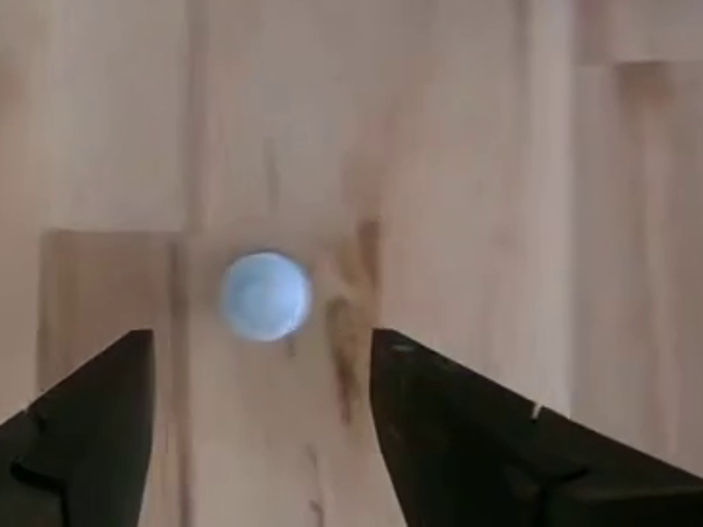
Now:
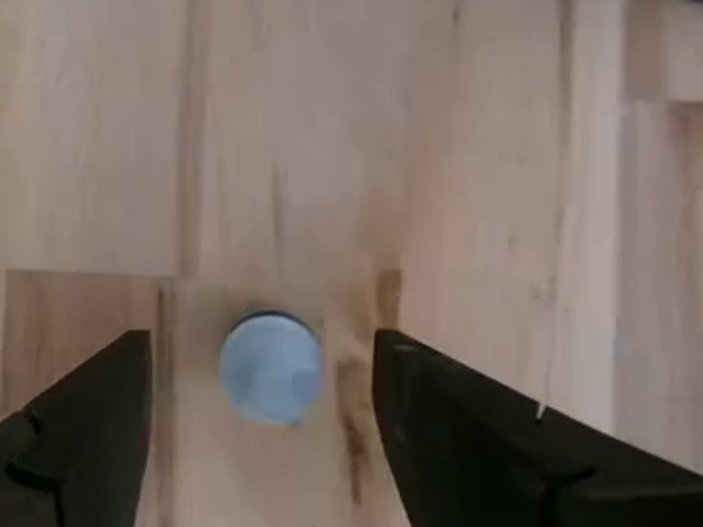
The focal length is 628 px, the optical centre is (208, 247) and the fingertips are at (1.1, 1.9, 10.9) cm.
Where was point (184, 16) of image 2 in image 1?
[186, 5]
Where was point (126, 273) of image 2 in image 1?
[144, 230]
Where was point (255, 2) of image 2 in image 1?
out of view
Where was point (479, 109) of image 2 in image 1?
[447, 79]
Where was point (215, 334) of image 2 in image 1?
[221, 278]
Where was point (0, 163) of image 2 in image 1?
[32, 140]
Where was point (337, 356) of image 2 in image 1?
[326, 296]
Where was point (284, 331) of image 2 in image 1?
[278, 264]
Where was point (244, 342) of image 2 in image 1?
[242, 272]
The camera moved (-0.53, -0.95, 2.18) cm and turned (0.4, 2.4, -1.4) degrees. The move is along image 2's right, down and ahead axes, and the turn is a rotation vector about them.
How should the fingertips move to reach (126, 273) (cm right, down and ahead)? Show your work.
In image 1: (144, 230)
Lens distortion: small
Without the rotation = (144, 230) rotated by (-0.4, -2.4, 1.4) degrees = (118, 232)
Disparity in y = 232 - 273 = -41 px
Pixels from centre = 232 - 247 = -15 px
Depth = (focal length · move down - pixels from centre · move ahead) / disparity = (628 · (-0.95) - (-15) · 2.18) / (-41) = (-596.6 - (-32.7)) / (-41) = -563.9 / (-41) = 13.8 cm
Right of the camera = (x - centre x) · depth / focal length = (126 - 208) · 13.8 / 628 = -1.8 cm
Down from the camera = (y - centre y) · depth / focal length = (273 - 247) · 13.8 / 628 = 0.6 cm
From the fingertips = (right, down, depth) - fingertips = (-1.8, 0.6, 13.8) - (1.1, 1.9, 10.9) = (-2.9, -1.3, 2.9) cm
Between the fingers? no
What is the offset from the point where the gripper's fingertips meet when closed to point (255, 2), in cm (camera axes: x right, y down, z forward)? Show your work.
In image 1: out of view, so can't triangulate
Depth ≈ 14.3 cm
Right of the camera = (x - centre x) · depth / focal length = (255 - 208) · 14.3 / 628 = 1.1 cm
Down from the camera = (y - centre y) · depth / focal length = (2 - 247) · 14.3 / 628 = -5.6 cm
From the fingertips = (right, down, depth) - fingertips = (1.1, -5.6, 14.3) - (1.1, 1.9, 10.9) = (0.0, -7.5, 3.4) cm
Between the fingers? no
